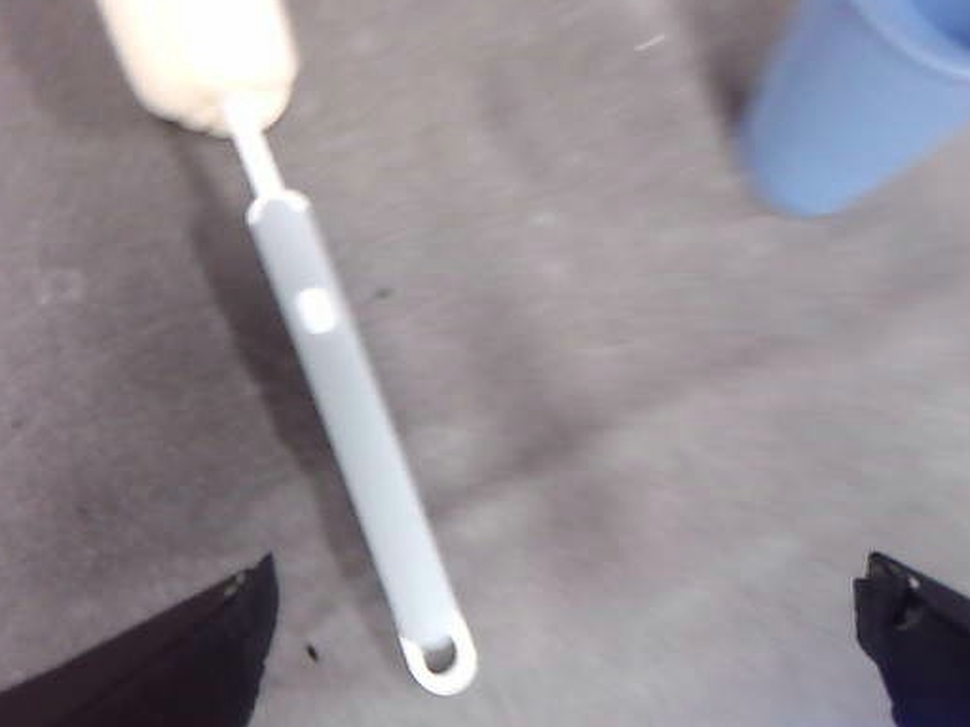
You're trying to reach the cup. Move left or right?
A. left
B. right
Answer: B.
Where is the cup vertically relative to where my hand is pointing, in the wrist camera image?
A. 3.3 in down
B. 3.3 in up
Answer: B.
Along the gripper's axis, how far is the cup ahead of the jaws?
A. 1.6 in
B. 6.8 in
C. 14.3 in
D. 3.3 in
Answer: B.
